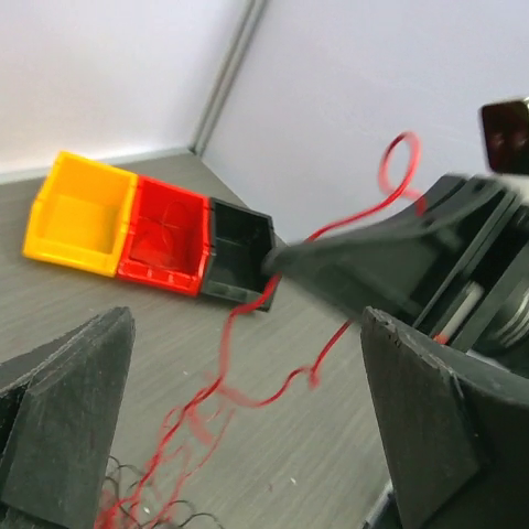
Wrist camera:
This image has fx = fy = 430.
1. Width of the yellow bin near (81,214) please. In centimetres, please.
12.5 centimetres
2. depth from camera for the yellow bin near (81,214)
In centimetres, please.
69.4 centimetres
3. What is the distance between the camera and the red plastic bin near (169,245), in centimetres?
73.7 centimetres
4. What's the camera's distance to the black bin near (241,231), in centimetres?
80.0 centimetres
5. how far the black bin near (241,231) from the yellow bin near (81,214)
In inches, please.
10.9 inches
